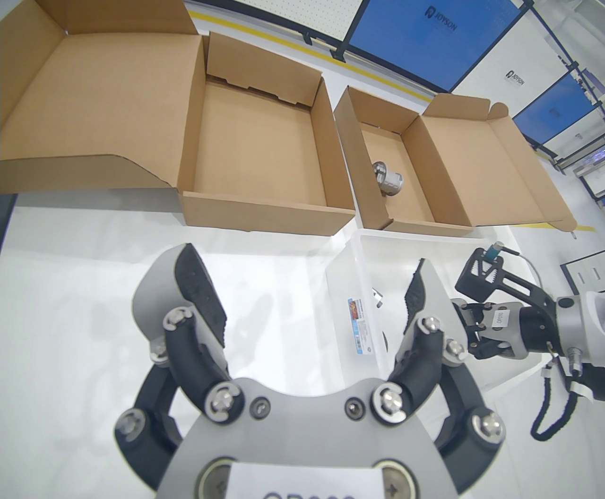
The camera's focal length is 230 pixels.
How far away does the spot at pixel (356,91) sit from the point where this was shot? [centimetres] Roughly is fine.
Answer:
Around 45cm
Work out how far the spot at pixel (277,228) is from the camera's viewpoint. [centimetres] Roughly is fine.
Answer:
Around 31cm
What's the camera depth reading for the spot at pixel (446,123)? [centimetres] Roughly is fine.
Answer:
Around 52cm
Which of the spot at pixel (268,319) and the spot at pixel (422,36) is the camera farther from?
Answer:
The spot at pixel (422,36)
